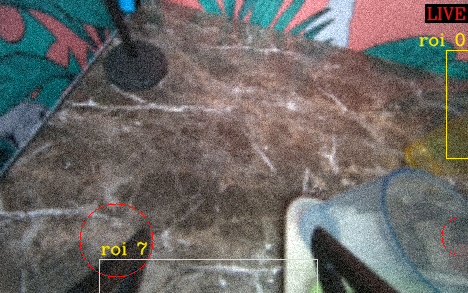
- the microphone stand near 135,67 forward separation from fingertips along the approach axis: 27.0 centimetres.
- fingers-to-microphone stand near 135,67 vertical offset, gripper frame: Up: 6.5 centimetres.
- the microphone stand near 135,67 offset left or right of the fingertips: Left: 16.9 centimetres.
